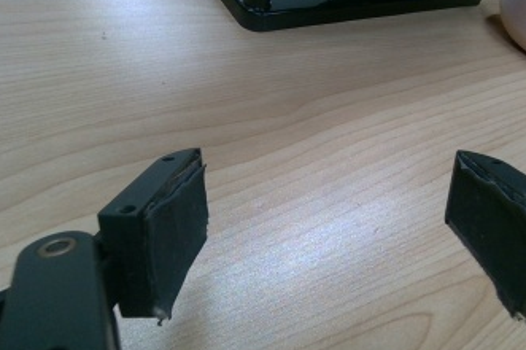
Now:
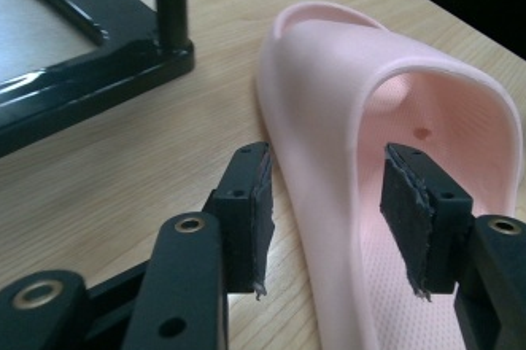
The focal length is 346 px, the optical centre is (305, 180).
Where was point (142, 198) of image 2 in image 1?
[473, 45]
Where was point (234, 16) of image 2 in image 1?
out of view
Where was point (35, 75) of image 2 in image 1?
out of view
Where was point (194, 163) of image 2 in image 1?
[492, 41]
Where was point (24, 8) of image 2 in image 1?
out of view
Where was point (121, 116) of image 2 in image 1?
[452, 13]
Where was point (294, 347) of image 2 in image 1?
out of view
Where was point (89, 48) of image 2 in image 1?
out of view
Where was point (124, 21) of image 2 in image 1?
out of view
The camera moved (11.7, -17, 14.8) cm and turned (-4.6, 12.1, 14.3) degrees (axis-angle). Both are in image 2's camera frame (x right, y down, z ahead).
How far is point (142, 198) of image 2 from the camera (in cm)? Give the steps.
In image 1: (473, 45)
Lens distortion: small
With the camera's turn undone = (473, 45) rotated by (4.6, -12.1, -14.3) degrees = (356, -6)
Shift in x = 356 - 142 = 214 px
Pixels from centre = 356 - 305 = 51 px
Depth = (focal length × move right - pixels from centre × move ahead) / shift = (346 × 11.7 - 51 × 14.8) / 214 = (4048.2 - 754.8) / 214 = 3293.4 / 214 = 15.4 cm
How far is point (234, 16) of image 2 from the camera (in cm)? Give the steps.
In image 1: out of view, so can't triangulate
Depth ≈ 25.3 cm
